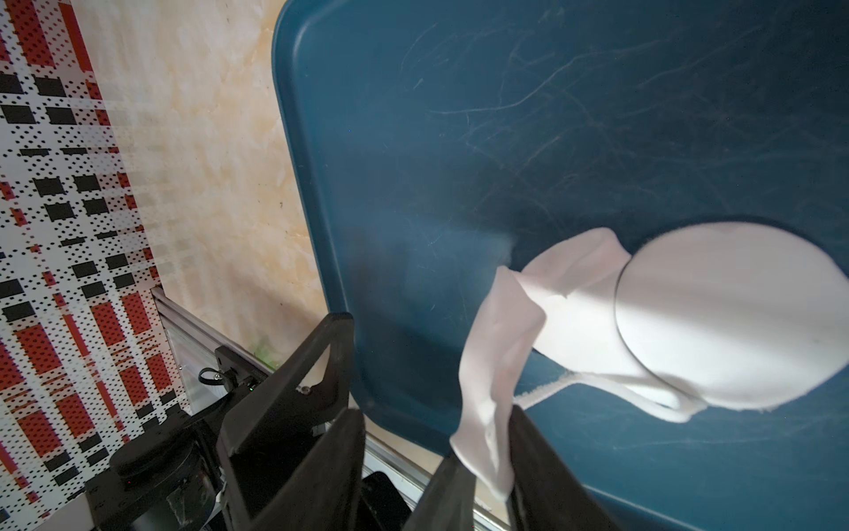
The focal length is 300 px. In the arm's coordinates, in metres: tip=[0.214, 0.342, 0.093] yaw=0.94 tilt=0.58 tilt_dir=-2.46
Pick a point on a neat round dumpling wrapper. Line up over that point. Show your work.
Neat round dumpling wrapper: pixel (731, 313)
Spot straight below the gripper: (507, 321)
Offset right in the picture ~ 0.079 m
Offset up in the picture ~ 0.029 m
Picture right, in the arm's axes = (cos(yaw), sin(yaw)) = (cos(0.94), sin(0.94)) = (0.590, 0.808)
Picture up, in the arm's axes = (-sin(yaw), cos(yaw)) = (-0.808, 0.590)
Move = offset right * picture right + offset up * picture up = 0.079 * (0.590, 0.808) + 0.029 * (-0.808, 0.590) = (0.023, 0.081) m
Target = tip + move = (0.214, 0.342) + (0.023, 0.081) = (0.237, 0.423) m
Length of the move = sqrt(0.023**2 + 0.081**2) = 0.084 m
Lined up before the move (within 0.02 m)? 0.084 >= 0.02, so no
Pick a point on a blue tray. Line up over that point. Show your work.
Blue tray: pixel (458, 138)
Spot straight below the gripper: (507, 321)
Offset right in the picture ~ -0.030 m
Offset up in the picture ~ 0.085 m
Picture right, in the arm's axes = (cos(yaw), sin(yaw)) = (cos(0.94), sin(0.94)) = (0.590, 0.808)
Picture up, in the arm's axes = (-sin(yaw), cos(yaw)) = (-0.808, 0.590)
Move = offset right * picture right + offset up * picture up = -0.030 * (0.590, 0.808) + 0.085 * (-0.808, 0.590) = (-0.086, 0.026) m
Target = tip + move = (0.214, 0.342) + (-0.086, 0.026) = (0.128, 0.368) m
Length of the move = sqrt((-0.086)**2 + 0.026**2) = 0.090 m
Lined up before the move (within 0.02 m)? 0.090 >= 0.02, so no
